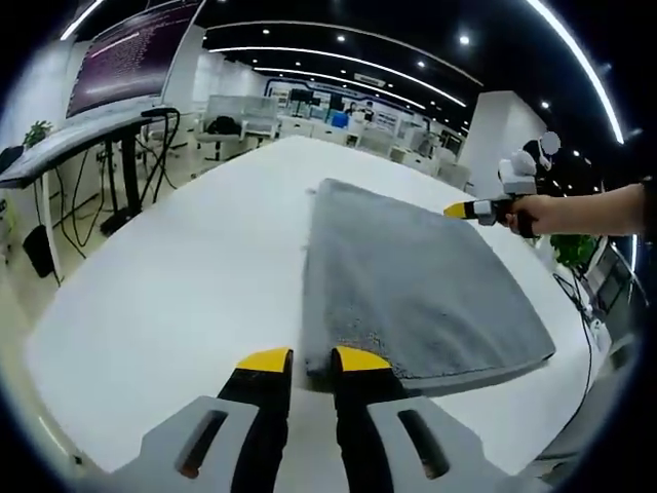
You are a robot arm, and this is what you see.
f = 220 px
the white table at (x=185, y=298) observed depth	0.138 meters
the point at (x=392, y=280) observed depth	0.203 meters
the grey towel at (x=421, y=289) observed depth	0.202 meters
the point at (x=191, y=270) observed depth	0.161 meters
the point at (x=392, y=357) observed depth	0.128 meters
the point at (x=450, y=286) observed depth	0.219 meters
